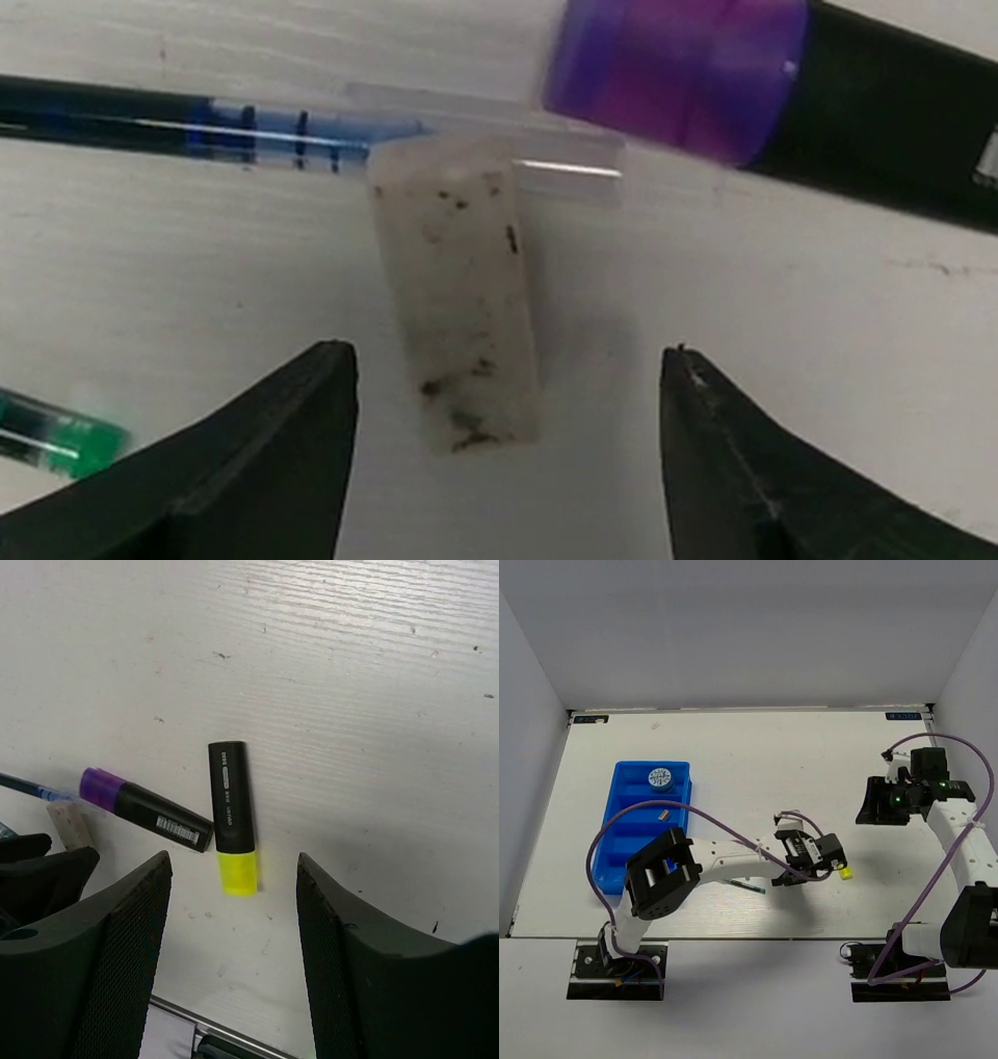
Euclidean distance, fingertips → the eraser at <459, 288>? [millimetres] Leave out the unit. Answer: 13
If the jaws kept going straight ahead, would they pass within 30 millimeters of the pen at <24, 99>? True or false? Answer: false
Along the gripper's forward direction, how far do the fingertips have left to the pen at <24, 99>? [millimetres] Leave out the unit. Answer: 28
